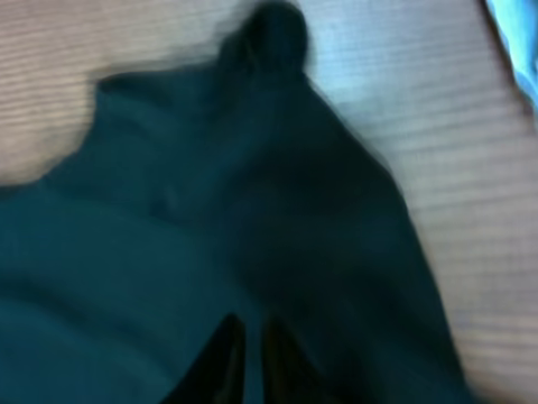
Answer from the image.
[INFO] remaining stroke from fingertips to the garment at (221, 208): 10 cm.
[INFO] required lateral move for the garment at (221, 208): Left.
